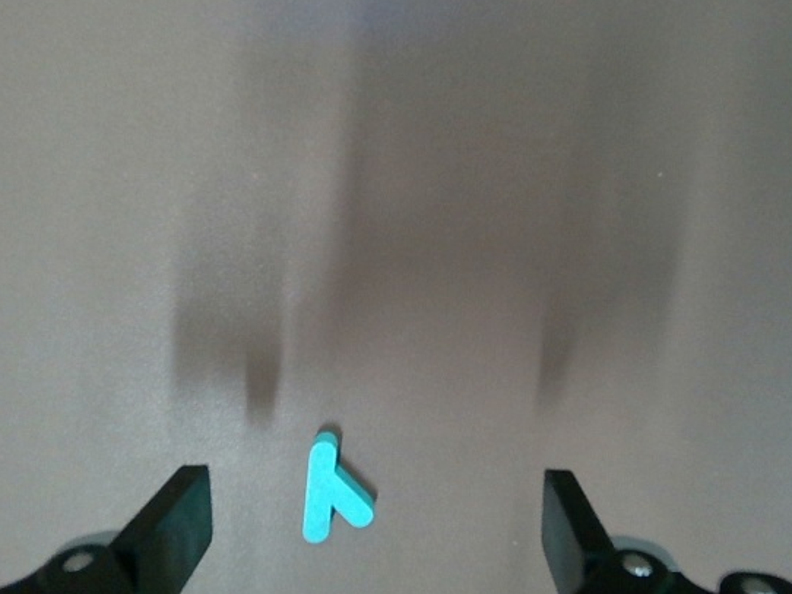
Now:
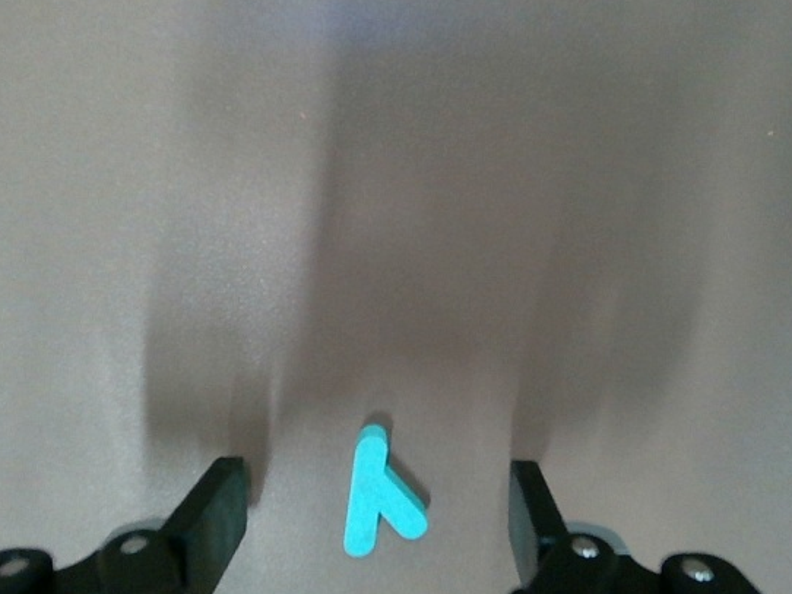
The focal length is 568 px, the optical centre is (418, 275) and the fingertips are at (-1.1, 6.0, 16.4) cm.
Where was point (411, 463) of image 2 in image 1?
[359, 462]
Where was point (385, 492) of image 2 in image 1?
[336, 488]
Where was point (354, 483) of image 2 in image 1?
[309, 481]
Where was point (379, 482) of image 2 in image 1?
[330, 480]
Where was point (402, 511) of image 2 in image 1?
[351, 504]
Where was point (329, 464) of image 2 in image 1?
[290, 465]
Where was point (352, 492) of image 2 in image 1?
[308, 489]
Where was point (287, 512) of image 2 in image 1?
[255, 507]
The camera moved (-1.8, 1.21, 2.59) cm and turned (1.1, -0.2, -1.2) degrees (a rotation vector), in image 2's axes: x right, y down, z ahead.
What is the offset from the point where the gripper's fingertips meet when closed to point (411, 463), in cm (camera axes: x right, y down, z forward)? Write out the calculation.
Match in image 1: (359, 462)
Lens distortion: small
Without the rotation = (359, 462) rotated by (-1.1, 0.2, 1.2) degrees = (357, 473)
Disparity in x = 357 − 411 = -54 px
Pixels from centre = 357 − 418 = -61 px
Depth = (focal length × move right − pixels from centre × move ahead) / disparity = (568 × (-1.8) − (-61) × 2.59) / (-54) = (-1022.4 − (-157.99)) / (-54) = -864.41 / (-54) = 16.0 cm
Right of the camera = (x − centre x) × depth / focal length = (411 − 418) × 16.0 / 568 = -0.2 cm
Down from the camera = (y − centre y) × depth / focal length = (463 − 275) × 16.0 / 568 = 5.3 cm
Offset = (right, down, depth) − fingertips = (-0.2, 5.3, 16.0) − (-1.1, 6.0, 16.4) = (0.9, -0.7, -0.4) cm
Is that point where the fingertips would close? yes
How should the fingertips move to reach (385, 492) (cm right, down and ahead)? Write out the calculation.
Match in image 1: (336, 488)
Lens distortion: small
Without the rotation = (336, 488) rotated by (-1.1, 0.2, 1.2) degrees = (333, 499)
Disparity in x = 333 − 385 = -52 px
Pixels from centre = 333 − 418 = -85 px
Depth = (focal length × move right − pixels from centre × move ahead) / disparity = (568 × (-1.8) − (-85) × 2.59) / (-52) = (-1022.4 − (-220.15)) / (-52) = -802.25 / (-52) = 15.4 cm
Right of the camera = (x − centre x) × depth / focal length = (385 − 418) × 15.4 / 568 = -0.9 cm
Down from the camera = (y − centre y) × depth / focal length = (492 − 275) × 15.4 / 568 = 5.9 cm
Offset = (right, down, depth) − fingertips = (-0.9, 5.9, 15.4) − (-1.1, 6.0, 16.4) = (0.2, -0.1, -1.0) cm
Is that point where the fingertips would close? yes
